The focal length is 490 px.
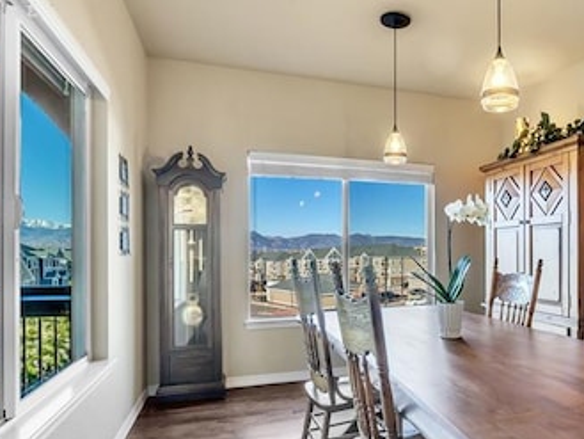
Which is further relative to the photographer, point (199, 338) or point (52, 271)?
point (199, 338)

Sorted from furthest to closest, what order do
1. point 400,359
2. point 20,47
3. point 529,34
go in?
1. point 529,34
2. point 20,47
3. point 400,359

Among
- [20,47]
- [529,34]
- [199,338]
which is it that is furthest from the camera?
[199,338]

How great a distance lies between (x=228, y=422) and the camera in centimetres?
340

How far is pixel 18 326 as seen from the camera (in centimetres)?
197

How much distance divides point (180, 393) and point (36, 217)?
212 centimetres

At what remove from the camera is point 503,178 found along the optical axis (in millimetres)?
3866

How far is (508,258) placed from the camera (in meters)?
3.71

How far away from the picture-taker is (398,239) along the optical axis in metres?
4.68

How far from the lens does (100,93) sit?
288 centimetres

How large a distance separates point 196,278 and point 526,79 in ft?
10.9

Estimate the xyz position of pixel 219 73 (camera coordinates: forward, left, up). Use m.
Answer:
(4.42, 0.55, 1.20)

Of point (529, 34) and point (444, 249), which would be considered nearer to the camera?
point (529, 34)

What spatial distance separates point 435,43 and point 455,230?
74.5 inches

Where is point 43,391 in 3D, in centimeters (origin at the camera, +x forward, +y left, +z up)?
(222, 97, -71)

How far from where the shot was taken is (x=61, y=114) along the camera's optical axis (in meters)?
2.64

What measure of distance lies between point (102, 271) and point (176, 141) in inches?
67.5

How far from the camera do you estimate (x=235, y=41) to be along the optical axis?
3888 mm

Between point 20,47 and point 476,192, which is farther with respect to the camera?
point 476,192

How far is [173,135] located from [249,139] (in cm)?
59

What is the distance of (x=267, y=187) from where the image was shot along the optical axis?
448 cm

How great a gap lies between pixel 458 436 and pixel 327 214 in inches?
141

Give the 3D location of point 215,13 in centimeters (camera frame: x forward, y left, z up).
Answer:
(346, 45, 132)
